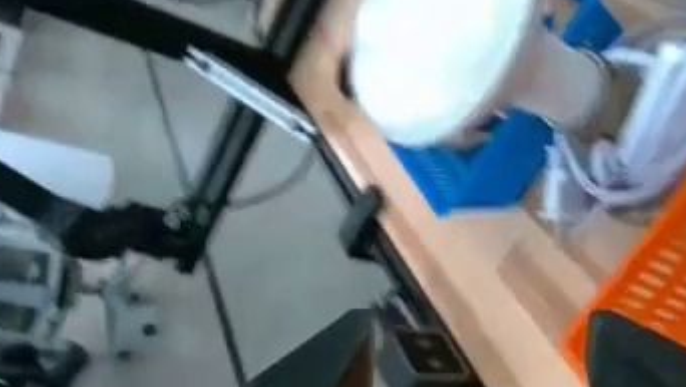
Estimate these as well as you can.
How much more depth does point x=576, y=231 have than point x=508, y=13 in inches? 5.9 in
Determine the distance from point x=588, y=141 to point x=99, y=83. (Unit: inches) 210.0 in
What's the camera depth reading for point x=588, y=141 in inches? 11.9 in
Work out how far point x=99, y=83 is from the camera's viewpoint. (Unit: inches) 204.9 in
